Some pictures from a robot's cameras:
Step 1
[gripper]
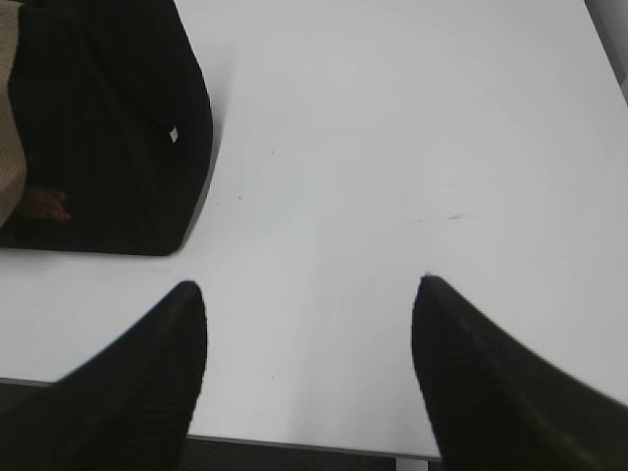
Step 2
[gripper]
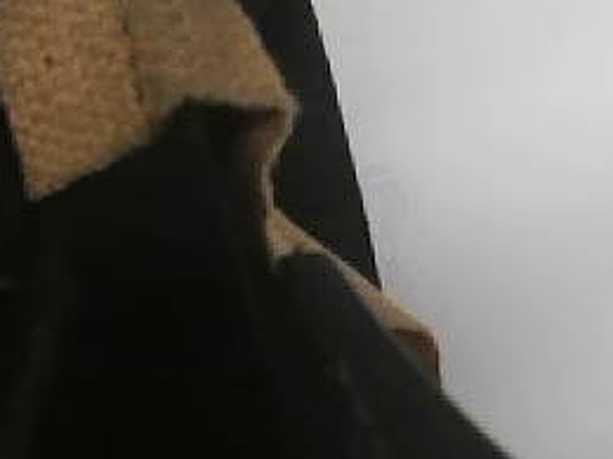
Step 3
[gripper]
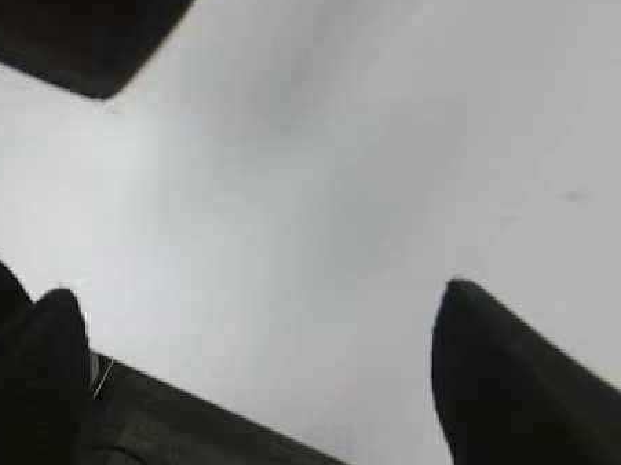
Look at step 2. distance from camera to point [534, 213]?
0.346 metres
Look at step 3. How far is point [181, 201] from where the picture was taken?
0.360 metres
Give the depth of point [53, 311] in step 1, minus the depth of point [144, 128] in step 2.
0.252 metres
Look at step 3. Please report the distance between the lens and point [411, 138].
0.372 metres
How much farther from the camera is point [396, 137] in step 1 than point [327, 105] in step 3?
0.098 metres
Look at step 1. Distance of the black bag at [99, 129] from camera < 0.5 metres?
yes
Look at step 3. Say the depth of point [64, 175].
0.347 metres
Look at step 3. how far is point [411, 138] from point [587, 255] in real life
0.127 metres
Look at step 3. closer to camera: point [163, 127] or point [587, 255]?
point [163, 127]
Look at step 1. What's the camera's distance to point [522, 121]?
0.469 metres
